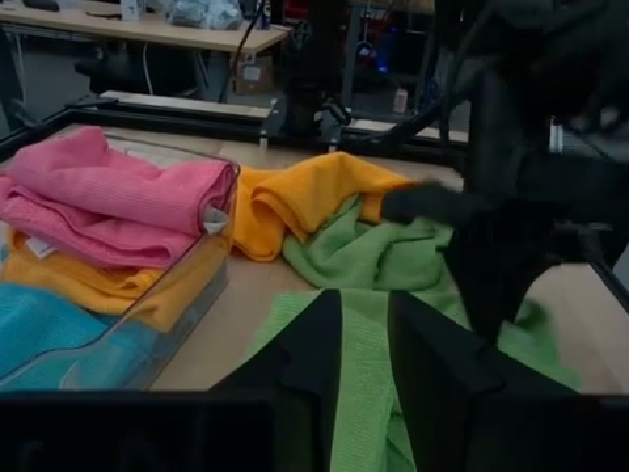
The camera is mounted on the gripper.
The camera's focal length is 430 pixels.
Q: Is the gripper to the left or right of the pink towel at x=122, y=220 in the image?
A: right
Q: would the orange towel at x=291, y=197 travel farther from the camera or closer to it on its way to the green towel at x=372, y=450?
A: closer
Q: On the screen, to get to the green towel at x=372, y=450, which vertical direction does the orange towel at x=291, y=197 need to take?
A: down
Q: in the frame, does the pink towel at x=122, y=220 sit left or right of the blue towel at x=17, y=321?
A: right
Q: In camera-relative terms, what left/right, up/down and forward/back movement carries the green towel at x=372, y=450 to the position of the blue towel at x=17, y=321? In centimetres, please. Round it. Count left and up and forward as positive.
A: 22, 7, 1
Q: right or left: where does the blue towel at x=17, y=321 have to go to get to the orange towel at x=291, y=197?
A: right
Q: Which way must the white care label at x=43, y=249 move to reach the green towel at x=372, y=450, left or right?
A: right
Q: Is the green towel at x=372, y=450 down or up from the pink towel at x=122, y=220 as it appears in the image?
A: down
